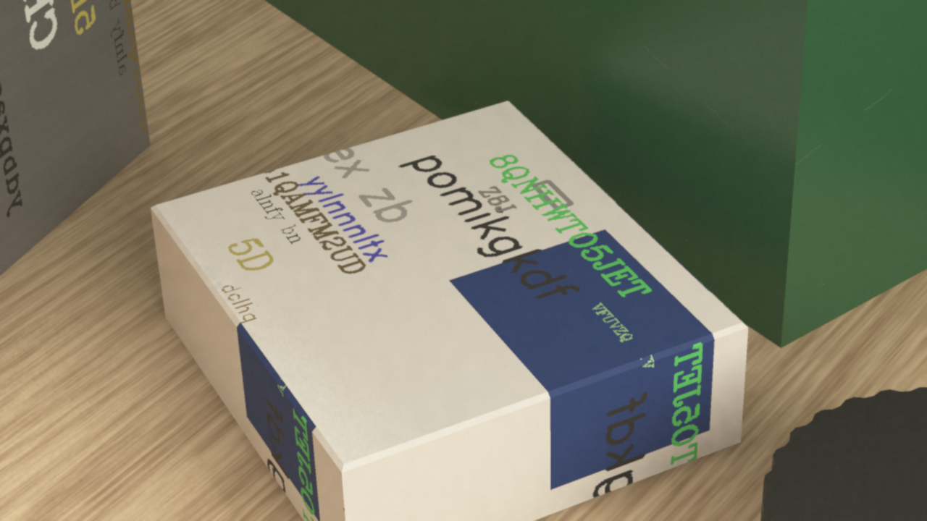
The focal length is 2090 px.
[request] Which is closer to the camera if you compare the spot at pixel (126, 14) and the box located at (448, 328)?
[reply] The box located at (448, 328).
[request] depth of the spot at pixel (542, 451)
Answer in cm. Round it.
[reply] ~35cm.
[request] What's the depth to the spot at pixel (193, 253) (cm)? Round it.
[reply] ~38cm.
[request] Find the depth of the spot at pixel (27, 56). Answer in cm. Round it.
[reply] ~41cm.
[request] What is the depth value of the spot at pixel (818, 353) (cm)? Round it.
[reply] ~39cm.
